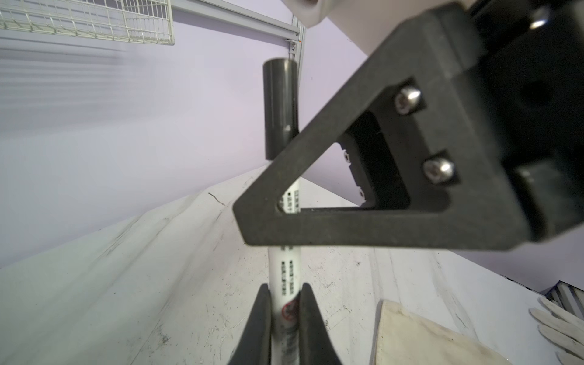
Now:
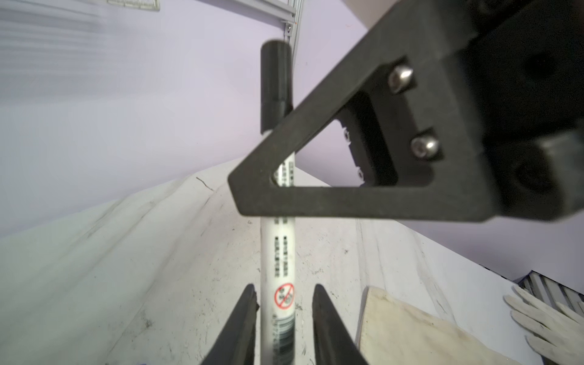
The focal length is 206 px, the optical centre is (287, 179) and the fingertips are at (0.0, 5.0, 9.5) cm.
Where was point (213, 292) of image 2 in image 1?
[226, 307]
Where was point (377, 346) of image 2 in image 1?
[393, 362]
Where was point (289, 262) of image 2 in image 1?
[295, 283]
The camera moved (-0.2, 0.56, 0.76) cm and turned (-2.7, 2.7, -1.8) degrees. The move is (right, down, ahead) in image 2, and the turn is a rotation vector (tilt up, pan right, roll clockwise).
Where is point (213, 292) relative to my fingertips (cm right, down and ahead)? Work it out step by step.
In image 1: (226, 307)
Lens distortion: small
Corrected for the turn = (226, 307) rotated by (2.7, -2.7, 1.8) degrees = (213, 294)
Disparity in y = 294 - 292 = 2 px, too small to triangulate
Estimated depth: about 29.8 cm
Right of the camera: about -10.7 cm
Down from the camera: about 15.3 cm
Offset = (right, down, depth) - fingertips = (-10.7, 15.3, 29.8) - (0.0, 5.0, 9.5) = (-10.7, 10.3, 20.3) cm
Between the fingers? no
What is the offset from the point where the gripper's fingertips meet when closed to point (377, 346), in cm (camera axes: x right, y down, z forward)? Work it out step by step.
In image 1: (393, 362)
Lens distortion: small
Corrected for the turn = (393, 362) rotated by (2.7, -2.7, 1.8) degrees = (372, 345)
Disparity in x = 372 - 377 = -5 px, too small to triangulate
Estimated depth: about 27.2 cm
Right of the camera: about 11.9 cm
Down from the camera: about 20.7 cm
Offset = (right, down, depth) - fingertips = (11.9, 20.7, 27.2) - (0.0, 5.0, 9.5) = (11.9, 15.7, 17.7) cm
Between the fingers? no
